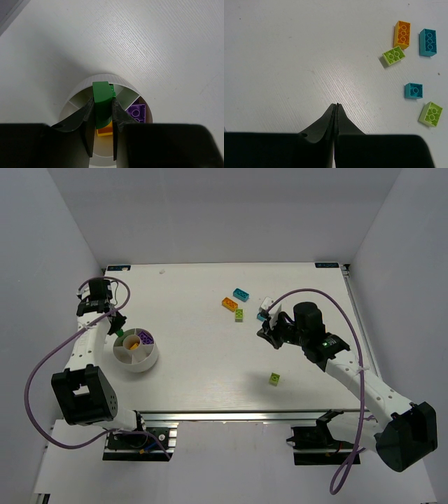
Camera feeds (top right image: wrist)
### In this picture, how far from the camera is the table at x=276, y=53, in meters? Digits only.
0.346

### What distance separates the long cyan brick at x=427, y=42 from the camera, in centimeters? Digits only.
37.1

